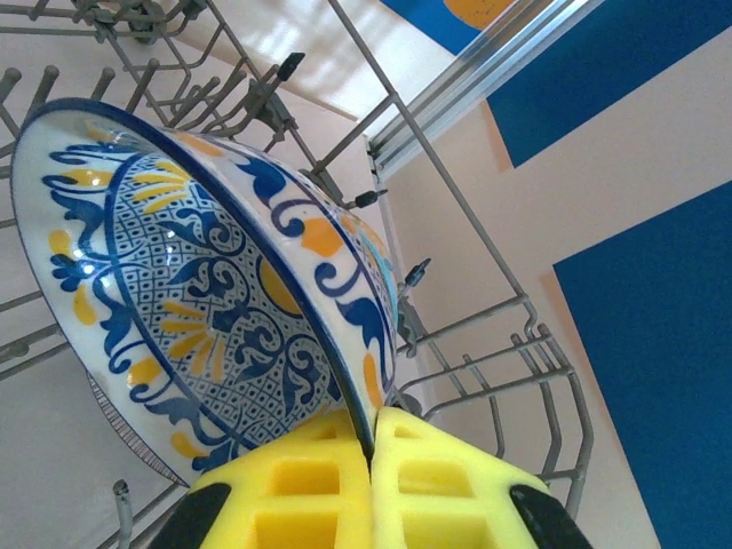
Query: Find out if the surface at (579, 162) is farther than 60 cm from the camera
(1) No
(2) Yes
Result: (1) No
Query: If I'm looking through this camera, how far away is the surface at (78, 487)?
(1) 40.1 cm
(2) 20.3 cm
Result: (2) 20.3 cm
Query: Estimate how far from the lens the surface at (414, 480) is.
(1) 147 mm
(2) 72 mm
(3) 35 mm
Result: (2) 72 mm
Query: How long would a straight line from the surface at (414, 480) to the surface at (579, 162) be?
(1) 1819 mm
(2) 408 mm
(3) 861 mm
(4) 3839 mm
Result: (2) 408 mm
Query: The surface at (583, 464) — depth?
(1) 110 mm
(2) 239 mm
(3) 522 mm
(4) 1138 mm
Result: (2) 239 mm
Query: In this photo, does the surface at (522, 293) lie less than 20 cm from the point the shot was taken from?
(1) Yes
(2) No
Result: (2) No
